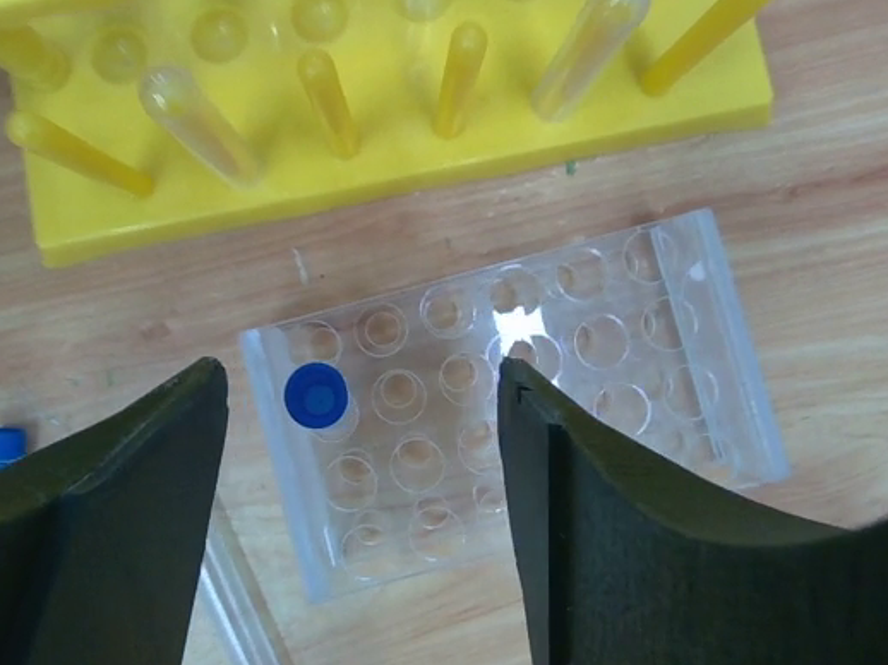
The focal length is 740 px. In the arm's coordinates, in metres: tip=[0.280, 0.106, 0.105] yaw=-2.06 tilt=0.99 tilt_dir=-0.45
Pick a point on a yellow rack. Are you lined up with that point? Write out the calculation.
Yellow rack: pixel (391, 177)
Where the gripper would land if it went straight down: (387, 378)
Offset right in the image ≈ 0.002 m
Offset up in the image ≈ 0.060 m
Image right, in the arm's axes = (cos(yaw), sin(yaw)) = (cos(-2.06), sin(-2.06)) = (-0.470, -0.883)
Image up, in the arm's axes = (-sin(yaw), cos(yaw)) = (0.883, -0.470)
Move = offset right * image right + offset up * image up = 0.002 * (-0.470, -0.883) + 0.060 * (0.883, -0.470) = (0.052, -0.030) m
Target = tip + move = (0.280, 0.106) + (0.052, -0.030) = (0.332, 0.076) m
Length of the move = sqrt(0.052^2 + (-0.030)^2) = 0.060 m
Lined up (within 0.02 m)? 0.060 >= 0.02, so no
